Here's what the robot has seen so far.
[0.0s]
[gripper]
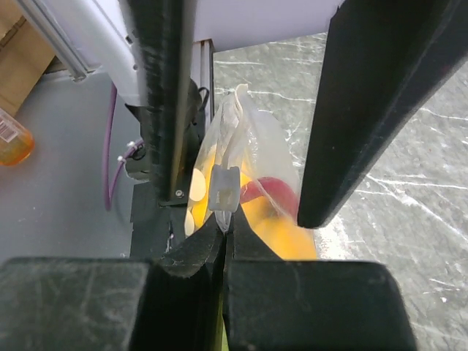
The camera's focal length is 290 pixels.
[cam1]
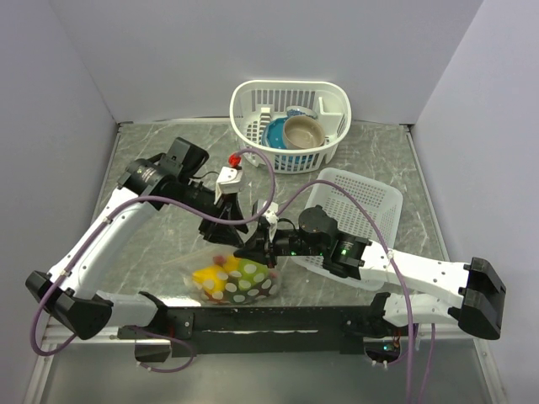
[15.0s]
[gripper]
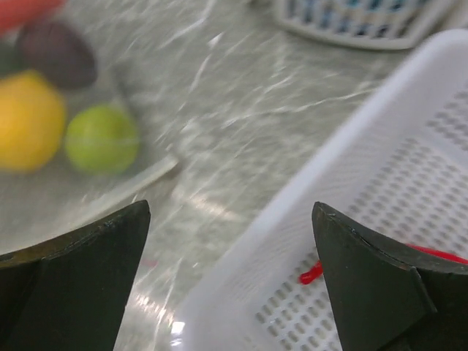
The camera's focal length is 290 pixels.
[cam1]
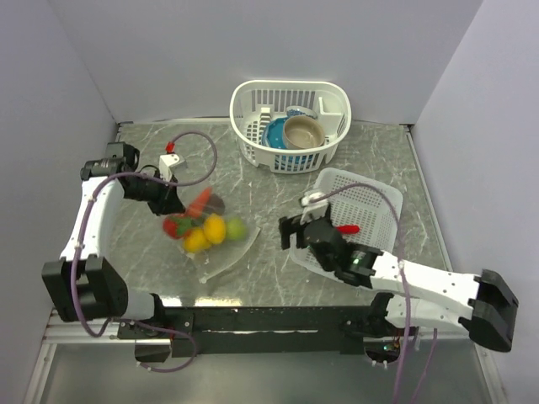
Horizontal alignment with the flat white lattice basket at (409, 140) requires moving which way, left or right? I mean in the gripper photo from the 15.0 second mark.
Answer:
right
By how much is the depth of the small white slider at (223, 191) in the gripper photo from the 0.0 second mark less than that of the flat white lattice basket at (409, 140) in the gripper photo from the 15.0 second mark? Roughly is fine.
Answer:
9 in
